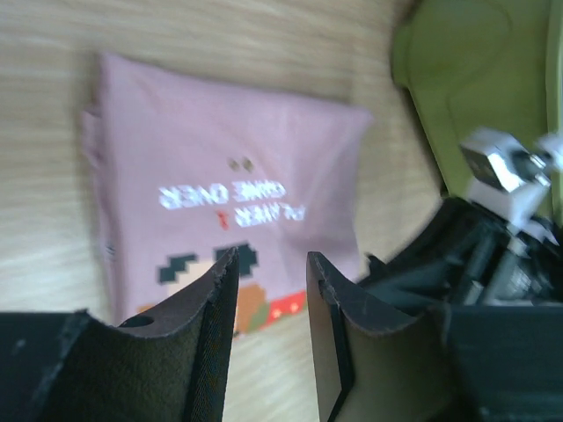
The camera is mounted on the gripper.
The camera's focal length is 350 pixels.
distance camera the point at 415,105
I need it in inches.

17.4

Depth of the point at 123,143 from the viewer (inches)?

8.2

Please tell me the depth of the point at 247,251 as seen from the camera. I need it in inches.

11.0

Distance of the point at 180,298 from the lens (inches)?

3.5

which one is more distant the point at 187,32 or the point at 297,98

point at 297,98

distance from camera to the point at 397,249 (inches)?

20.4

